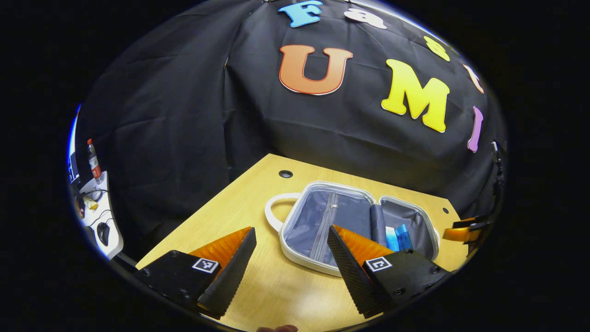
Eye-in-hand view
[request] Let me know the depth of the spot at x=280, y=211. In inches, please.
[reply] 14.4
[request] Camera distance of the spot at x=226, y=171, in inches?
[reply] 28.3
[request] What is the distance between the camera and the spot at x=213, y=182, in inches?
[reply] 27.4
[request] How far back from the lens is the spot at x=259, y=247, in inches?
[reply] 10.1
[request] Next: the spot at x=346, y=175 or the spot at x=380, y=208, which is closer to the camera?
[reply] spot at x=380, y=208
